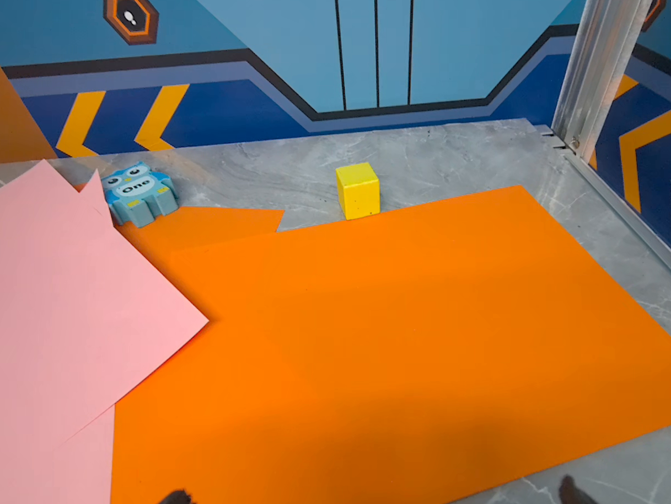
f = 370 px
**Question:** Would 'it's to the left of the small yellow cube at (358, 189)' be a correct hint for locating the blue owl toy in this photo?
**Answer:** Yes.

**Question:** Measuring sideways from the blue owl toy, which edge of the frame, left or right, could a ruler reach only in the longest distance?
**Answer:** Right.

